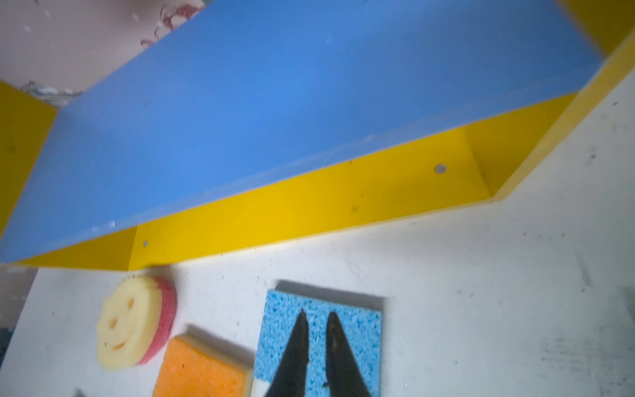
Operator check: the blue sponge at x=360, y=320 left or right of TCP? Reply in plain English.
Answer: Aligning the TCP with the blue sponge at x=360, y=320 requires a shift to the right.
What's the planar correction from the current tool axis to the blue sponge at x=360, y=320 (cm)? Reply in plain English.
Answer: The alignment correction needed for the blue sponge at x=360, y=320 in gripper coordinates is 4.0 centimeters to the right and 9.3 centimeters down.
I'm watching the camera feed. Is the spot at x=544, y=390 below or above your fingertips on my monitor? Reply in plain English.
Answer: In the image, the spot at x=544, y=390 is below the fingertips.
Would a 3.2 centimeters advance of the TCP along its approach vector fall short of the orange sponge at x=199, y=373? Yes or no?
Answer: Yes
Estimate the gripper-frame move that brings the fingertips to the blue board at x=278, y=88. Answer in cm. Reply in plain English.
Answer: Measured from the fingertips in the tool frame, the blue board at x=278, y=88 lies 2.1 centimeters to the left, 8.1 centimeters up and 8.9 centimeters forward.
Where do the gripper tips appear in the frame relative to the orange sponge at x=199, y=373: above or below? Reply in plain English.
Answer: The gripper tips appear above the orange sponge at x=199, y=373 in the frame.
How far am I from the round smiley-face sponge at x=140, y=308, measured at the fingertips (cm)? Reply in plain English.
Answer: Straight-line range from the fingertips to the round smiley-face sponge at x=140, y=308: 30.7 centimeters.
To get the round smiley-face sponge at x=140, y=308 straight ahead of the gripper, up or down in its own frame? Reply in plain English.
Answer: To aim directly at the round smiley-face sponge at x=140, y=308, the end effector must shift, in its own frame, down.
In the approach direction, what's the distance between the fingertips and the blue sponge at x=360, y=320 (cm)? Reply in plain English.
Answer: Depth-wise, along the approach, the blue sponge at x=360, y=320 lies in front of the fingers by 6.7 centimeters.
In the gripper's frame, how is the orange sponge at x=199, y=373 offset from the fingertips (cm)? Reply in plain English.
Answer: Using the gripper's own axes, the move from the fingertips to the orange sponge at x=199, y=373 is 12.6 centimeters to the left, 18.4 centimeters down and 7.5 centimeters forward.
